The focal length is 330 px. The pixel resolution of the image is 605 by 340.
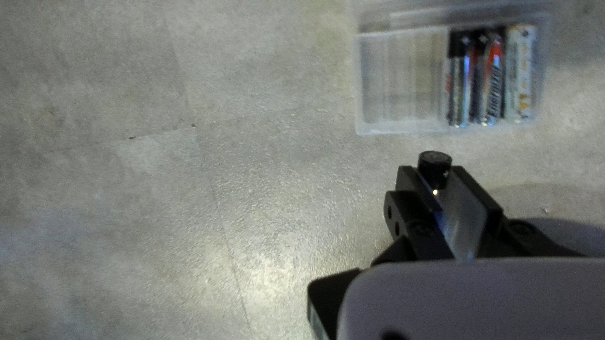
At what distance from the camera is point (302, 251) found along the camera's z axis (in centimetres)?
25.6

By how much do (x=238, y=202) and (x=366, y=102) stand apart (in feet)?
0.394

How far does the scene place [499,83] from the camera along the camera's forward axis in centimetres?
17.2

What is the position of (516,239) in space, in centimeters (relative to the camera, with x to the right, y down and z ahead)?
(7.1, 2.1, 10.9)

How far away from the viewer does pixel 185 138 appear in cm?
24.6

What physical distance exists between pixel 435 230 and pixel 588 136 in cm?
15.6

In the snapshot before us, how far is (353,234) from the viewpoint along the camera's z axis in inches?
9.63

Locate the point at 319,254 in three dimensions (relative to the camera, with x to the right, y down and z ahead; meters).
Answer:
(0.015, 0.060, 0.255)

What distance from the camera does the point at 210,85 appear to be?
230mm

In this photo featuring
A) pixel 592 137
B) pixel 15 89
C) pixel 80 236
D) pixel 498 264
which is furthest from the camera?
pixel 80 236

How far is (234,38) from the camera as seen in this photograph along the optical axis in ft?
0.715

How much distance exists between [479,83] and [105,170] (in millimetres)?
271

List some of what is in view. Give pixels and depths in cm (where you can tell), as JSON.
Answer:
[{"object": "clear plastic container", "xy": [400, 82]}, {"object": "dark battery", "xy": [435, 165], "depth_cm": 14.6}]

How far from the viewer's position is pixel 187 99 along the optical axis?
0.236m

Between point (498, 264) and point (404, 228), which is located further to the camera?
point (404, 228)

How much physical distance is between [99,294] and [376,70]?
31.0 cm

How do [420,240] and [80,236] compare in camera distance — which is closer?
[420,240]

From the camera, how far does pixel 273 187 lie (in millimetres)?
244
